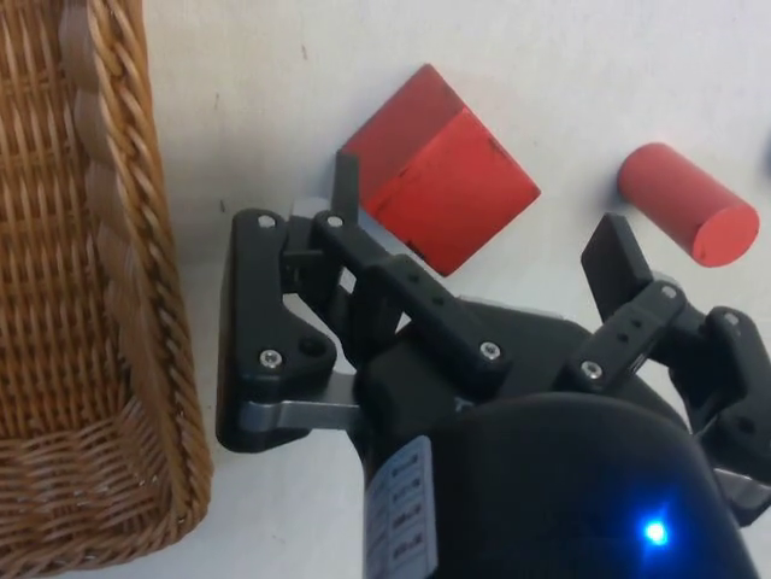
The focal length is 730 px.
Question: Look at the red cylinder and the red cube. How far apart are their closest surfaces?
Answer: 6.5 cm

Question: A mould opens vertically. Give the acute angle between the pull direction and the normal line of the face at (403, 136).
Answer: 90°

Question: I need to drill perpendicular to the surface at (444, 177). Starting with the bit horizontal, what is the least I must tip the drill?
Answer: 88°

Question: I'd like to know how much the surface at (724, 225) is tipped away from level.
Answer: 2°

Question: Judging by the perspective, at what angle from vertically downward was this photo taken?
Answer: 36°

